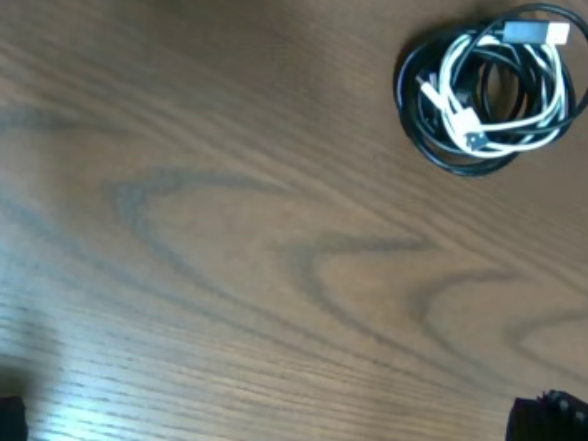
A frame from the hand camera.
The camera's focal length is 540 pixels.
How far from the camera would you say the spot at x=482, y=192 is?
Around 15.4 in.
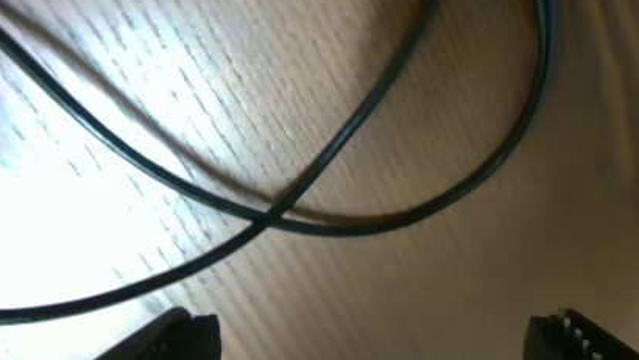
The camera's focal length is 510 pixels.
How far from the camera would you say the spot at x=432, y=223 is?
Around 7.7 in.
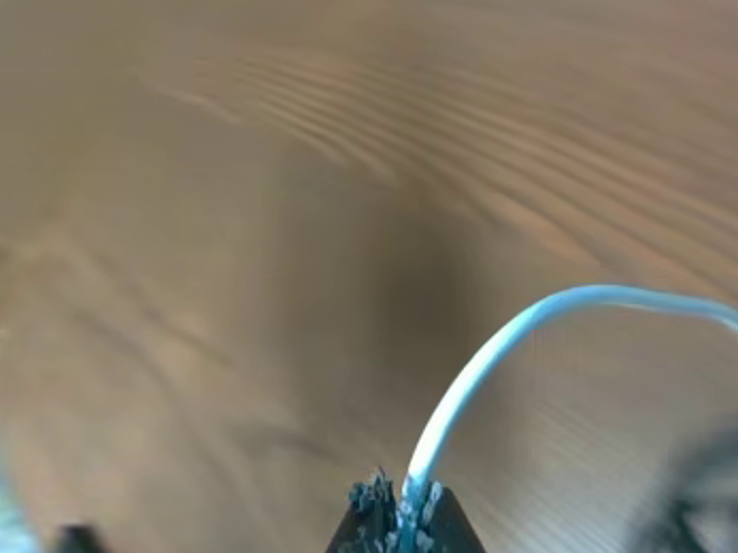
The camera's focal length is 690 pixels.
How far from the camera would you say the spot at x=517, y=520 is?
Around 14.4 in.
